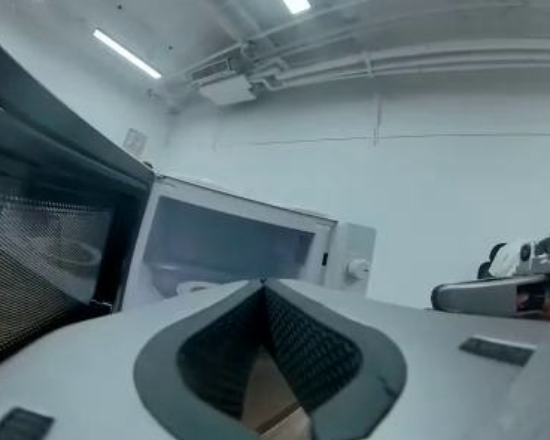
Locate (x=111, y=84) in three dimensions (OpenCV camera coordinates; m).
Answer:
(-3.154, -2.404, 3.151)

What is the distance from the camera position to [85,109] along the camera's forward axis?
2.973m

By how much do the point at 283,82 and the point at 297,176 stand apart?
1228 mm

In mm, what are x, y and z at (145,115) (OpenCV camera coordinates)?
(-2734, -2063, 3934)

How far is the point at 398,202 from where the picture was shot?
77.70 inches

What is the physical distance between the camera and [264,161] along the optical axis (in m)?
2.894

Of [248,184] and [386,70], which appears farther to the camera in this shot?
[248,184]

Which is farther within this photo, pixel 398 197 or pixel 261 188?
pixel 261 188

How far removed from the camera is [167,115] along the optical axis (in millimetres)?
4335

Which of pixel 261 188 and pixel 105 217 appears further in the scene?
pixel 261 188

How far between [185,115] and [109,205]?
496.6cm

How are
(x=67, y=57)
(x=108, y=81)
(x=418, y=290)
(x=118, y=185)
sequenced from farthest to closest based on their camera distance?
(x=108, y=81)
(x=67, y=57)
(x=418, y=290)
(x=118, y=185)

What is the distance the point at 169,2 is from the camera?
1.881 meters

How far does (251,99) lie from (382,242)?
2.638 metres

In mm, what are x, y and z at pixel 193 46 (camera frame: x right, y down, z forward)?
(-1288, -2608, 2676)

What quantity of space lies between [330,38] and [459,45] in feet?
4.702

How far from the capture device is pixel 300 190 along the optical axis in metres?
2.539

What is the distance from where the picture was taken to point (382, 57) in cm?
170.7

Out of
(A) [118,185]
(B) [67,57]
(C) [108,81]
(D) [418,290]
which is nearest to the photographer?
(A) [118,185]

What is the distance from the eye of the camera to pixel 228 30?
7.072 ft

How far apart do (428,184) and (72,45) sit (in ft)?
18.389

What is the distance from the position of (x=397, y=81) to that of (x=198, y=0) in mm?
2591

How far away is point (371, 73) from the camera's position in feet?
6.314
